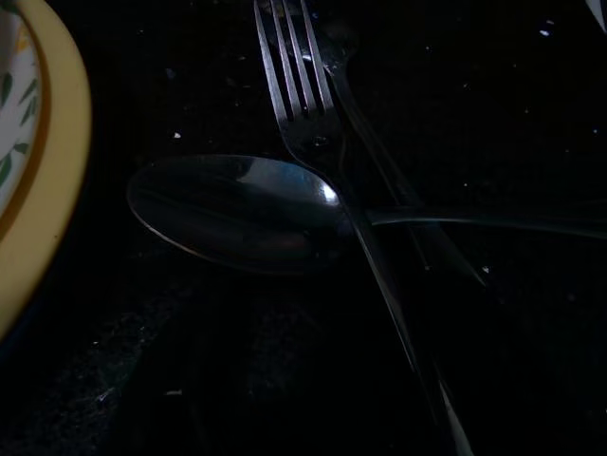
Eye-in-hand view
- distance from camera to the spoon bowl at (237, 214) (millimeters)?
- 111 millimeters
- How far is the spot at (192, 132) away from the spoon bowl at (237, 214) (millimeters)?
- 47 millimeters
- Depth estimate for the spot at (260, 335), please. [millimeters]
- 105 millimeters
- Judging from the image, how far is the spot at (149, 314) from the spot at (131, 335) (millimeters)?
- 7 millimeters
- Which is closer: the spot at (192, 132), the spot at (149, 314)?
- the spot at (149, 314)
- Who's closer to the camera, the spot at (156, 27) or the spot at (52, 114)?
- the spot at (52, 114)
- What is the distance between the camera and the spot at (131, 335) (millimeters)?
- 107 millimeters
